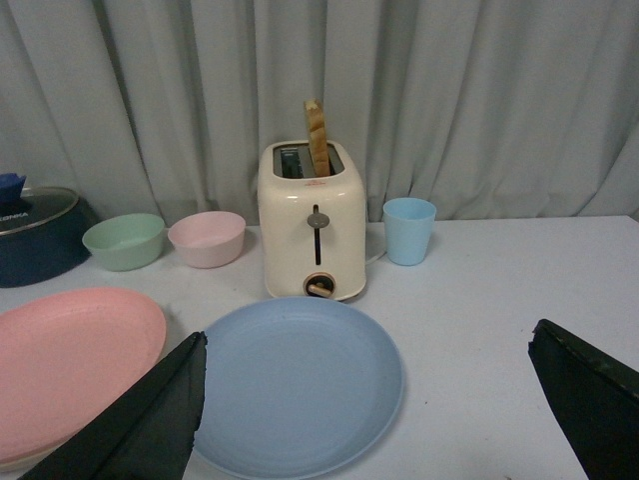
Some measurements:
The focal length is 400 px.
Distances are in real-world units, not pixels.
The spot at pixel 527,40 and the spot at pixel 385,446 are 54.7cm apart.
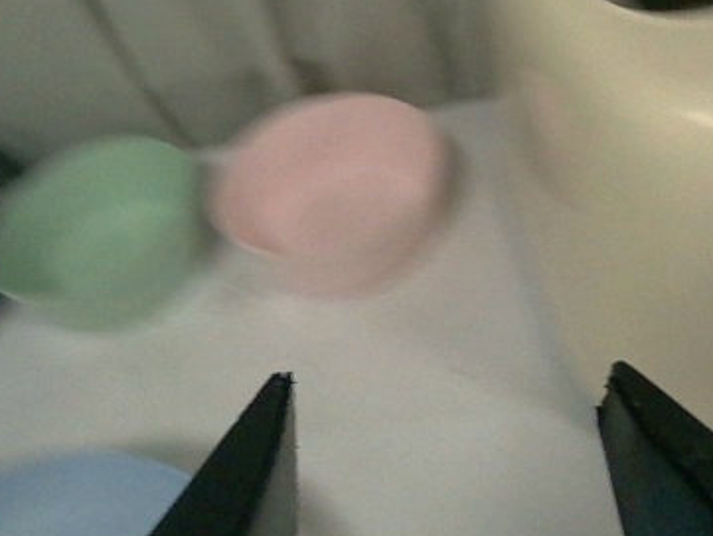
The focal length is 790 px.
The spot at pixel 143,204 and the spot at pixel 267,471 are 37.2cm apart.
